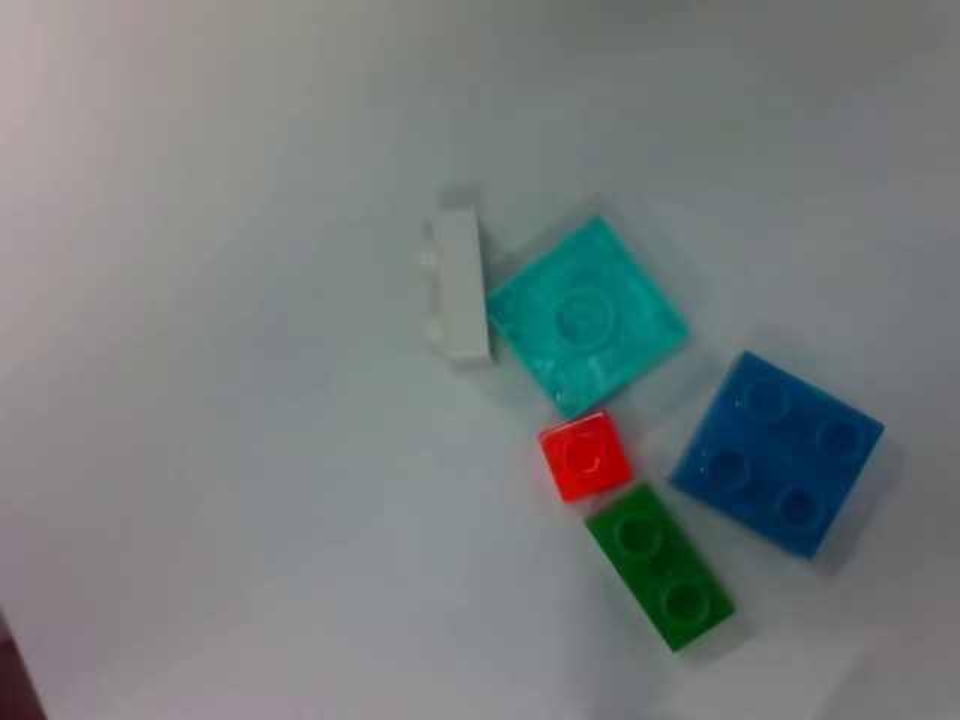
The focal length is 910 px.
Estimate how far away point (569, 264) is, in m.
0.194
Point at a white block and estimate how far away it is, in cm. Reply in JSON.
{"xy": [452, 263], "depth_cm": 19.1}
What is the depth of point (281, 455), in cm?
20.1
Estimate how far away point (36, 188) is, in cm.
21.2
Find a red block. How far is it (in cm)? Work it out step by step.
Location: (581, 449)
Edges: (572, 421), (598, 490)
Size in pixels = √((598 − 572)² + (490 − 421)²) = 74 px
True size ≈ 1.5 cm
Depth = focal length × true size ÷ size in pixels = 910 × 1.5 ÷ 74 = 18.4 cm
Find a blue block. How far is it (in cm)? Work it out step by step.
Location: (777, 450)
Edges: (707, 415), (847, 493)
Size in pixels = √((847 − 707)² + (493 − 415)²) = 160 px
True size ≈ 3.1 cm
Depth = focal length × true size ÷ size in pixels = 910 × 3.1 ÷ 160 = 17.6 cm
